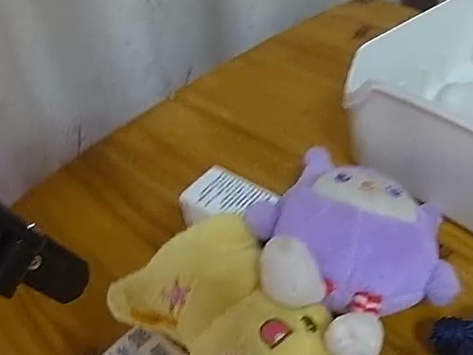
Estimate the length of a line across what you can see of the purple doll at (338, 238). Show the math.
Physical size: about 8.6 cm
Opposite edges: (291, 188), (406, 308)
Size in the image = sqrt((406 - 291)^2 + (308 - 188)^2) = 166 px
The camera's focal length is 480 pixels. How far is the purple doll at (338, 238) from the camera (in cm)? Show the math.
Distance from the camera = focal length * physical size / size in the image = 480 * 8.6 / 166 = 24.9 cm
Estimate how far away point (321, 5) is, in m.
0.55
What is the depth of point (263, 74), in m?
0.44
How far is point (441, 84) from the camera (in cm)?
40.0
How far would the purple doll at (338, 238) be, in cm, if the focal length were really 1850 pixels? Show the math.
Distance from the camera = focal length * physical size / size in the image = 1850 * 8.6 / 166 = 95.8 cm
